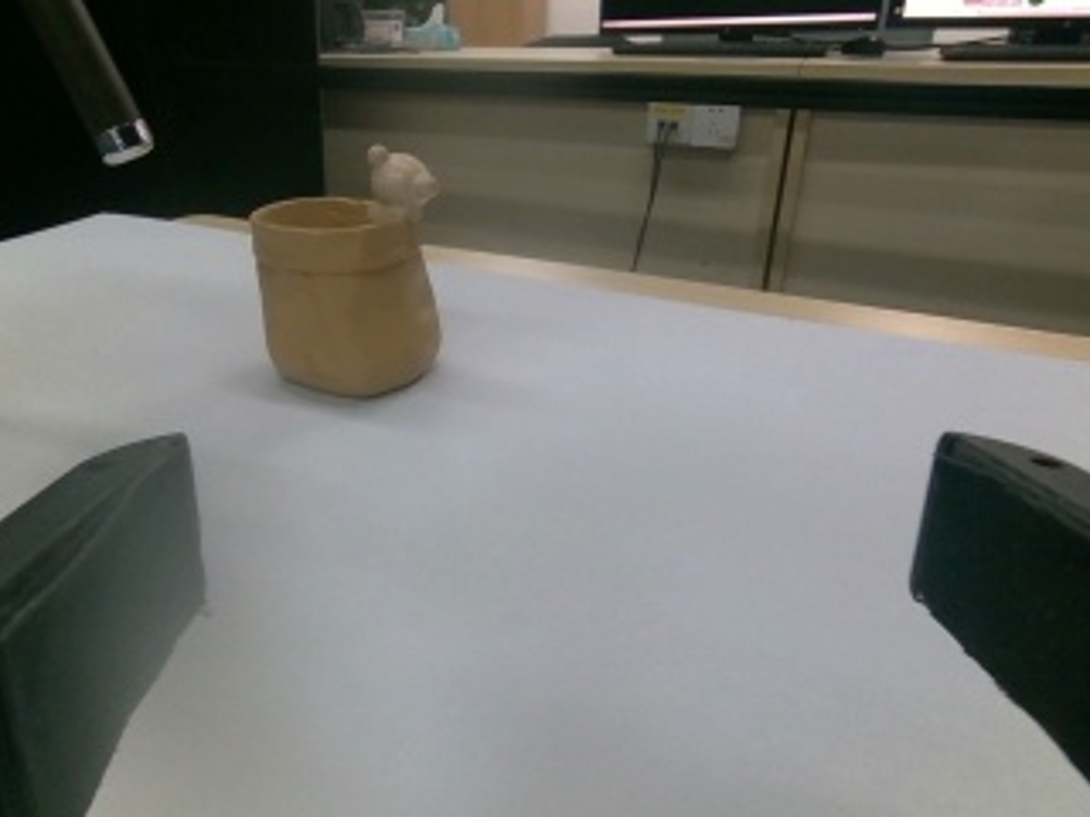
Does a push to the left in the image carry the wall socket away from or toward the cup?
Answer:
toward
If the cup and the wall socket swapped places, would the cup look bigger to the camera afterward?
Answer:
no
If the wrist camera rolled 180 degrees about its lens axis, on which side of the wall socket would the cup appear, left or right?
Answer:
right
If the rule is 'grab the wall socket unless it is farther from the camera than the cup', should the wall socket be grabbed?
Answer:
no
